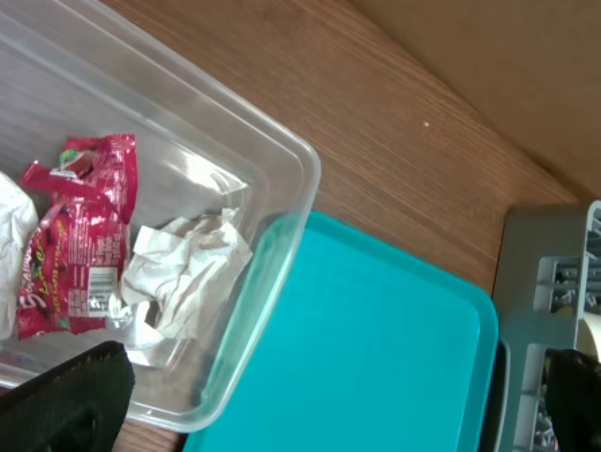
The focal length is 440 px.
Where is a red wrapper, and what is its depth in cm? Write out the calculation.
Location: (77, 251)
Opposite edges: (75, 332), (79, 139)
Size in pixels = sqrt((79 - 75)^2 + (332 - 139)^2) = 193 px
True size ≈ 12.4 cm
Depth = focal length * true size / size in pixels = 440 * 12.4 / 193 = 28.3 cm
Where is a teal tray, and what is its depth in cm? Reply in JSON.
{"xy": [364, 379], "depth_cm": 41.1}
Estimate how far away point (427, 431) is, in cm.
44.2
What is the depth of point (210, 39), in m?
0.376
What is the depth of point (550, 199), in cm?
60.3
